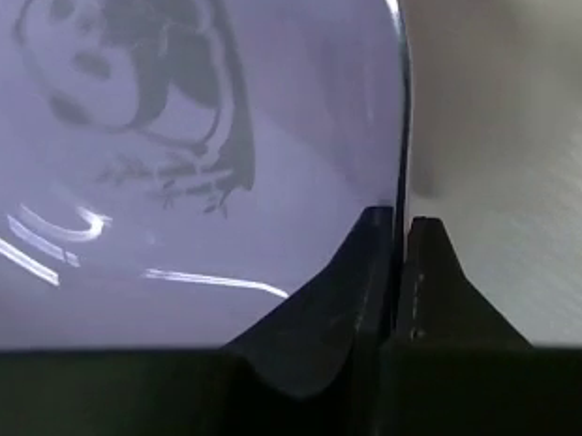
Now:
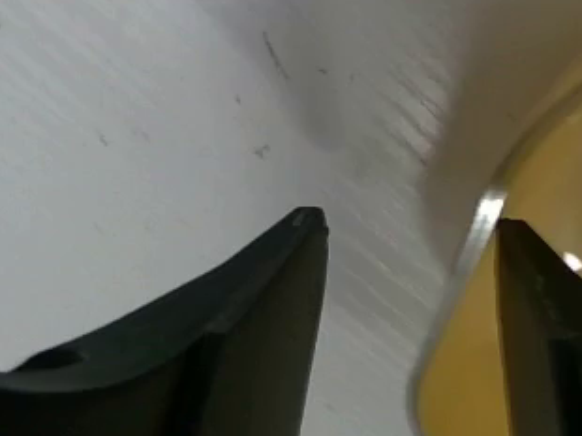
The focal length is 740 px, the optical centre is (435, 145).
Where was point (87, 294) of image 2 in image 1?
out of view
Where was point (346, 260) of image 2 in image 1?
out of view
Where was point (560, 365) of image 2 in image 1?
on the gripper
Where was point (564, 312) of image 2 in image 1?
on the gripper
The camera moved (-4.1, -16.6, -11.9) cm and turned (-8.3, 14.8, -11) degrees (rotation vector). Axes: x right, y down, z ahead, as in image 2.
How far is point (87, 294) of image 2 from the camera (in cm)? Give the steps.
Same point in image 1: out of view, so can't triangulate
Depth: about 19.2 cm
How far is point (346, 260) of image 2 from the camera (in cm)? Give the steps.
Same point in image 1: out of view, so can't triangulate
Depth: about 18.0 cm
